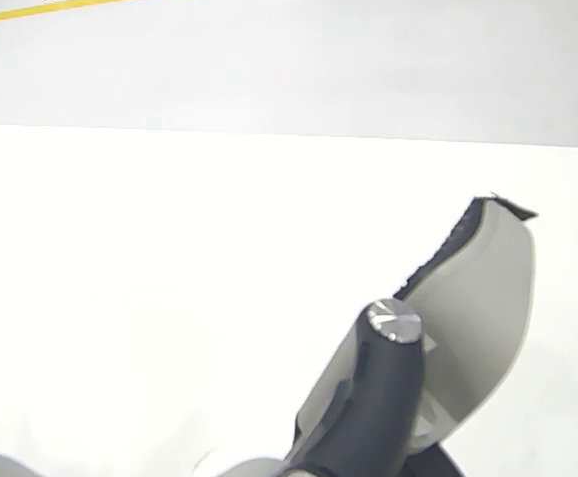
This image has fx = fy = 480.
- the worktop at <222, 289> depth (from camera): 404 mm
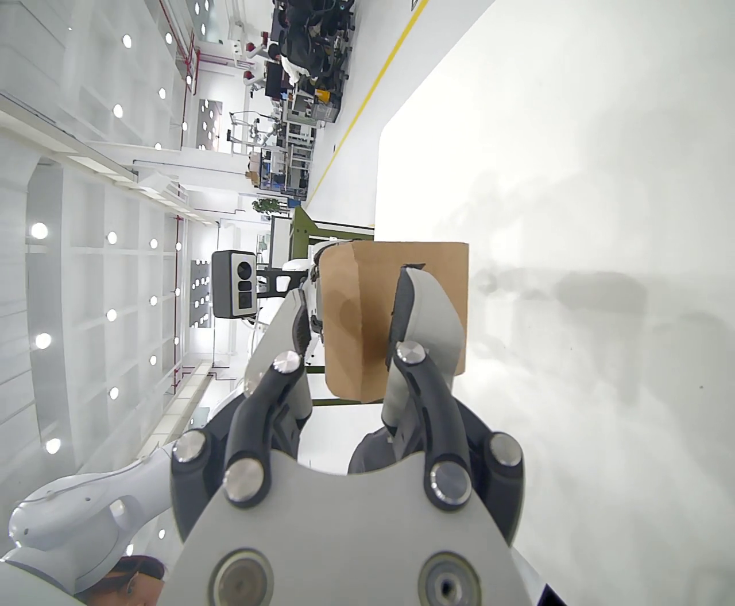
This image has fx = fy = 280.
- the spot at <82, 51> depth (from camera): 2822 mm
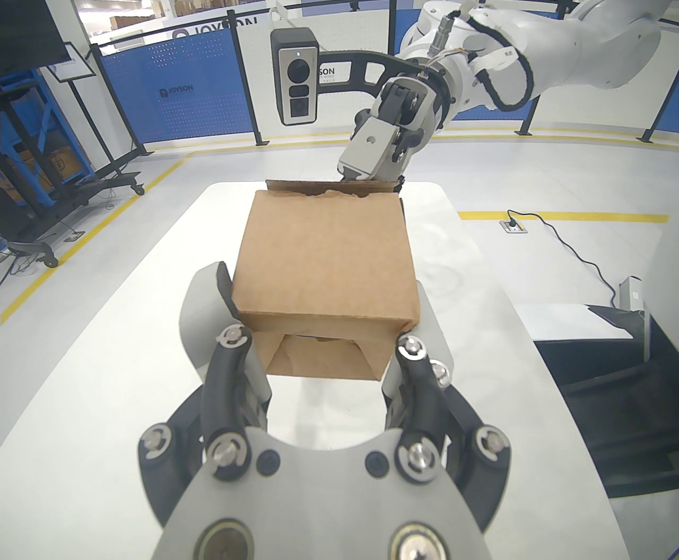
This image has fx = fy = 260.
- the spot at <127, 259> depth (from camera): 1496 mm
